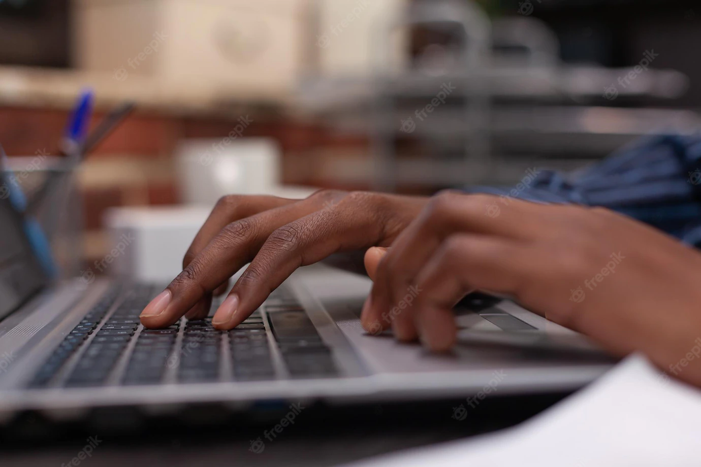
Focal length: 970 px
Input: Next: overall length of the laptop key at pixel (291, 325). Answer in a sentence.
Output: The longest measurement of the laptop key at pixel (291, 325) is around 1.8 cm.
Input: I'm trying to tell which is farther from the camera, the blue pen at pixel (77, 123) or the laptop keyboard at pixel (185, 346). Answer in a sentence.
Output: Between the blue pen at pixel (77, 123) and the laptop keyboard at pixel (185, 346), the one lying at greater depth is the blue pen.
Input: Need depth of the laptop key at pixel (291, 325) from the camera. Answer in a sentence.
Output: The laptop key at pixel (291, 325) has a depth from the camera of 38.0 cm.
